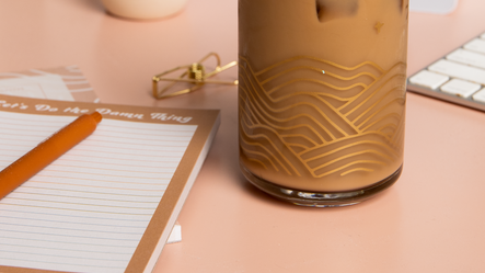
Prompt: From where the camera stands, is the glass can cup or the gold binder clip closer?
Response: That's the glass can cup.

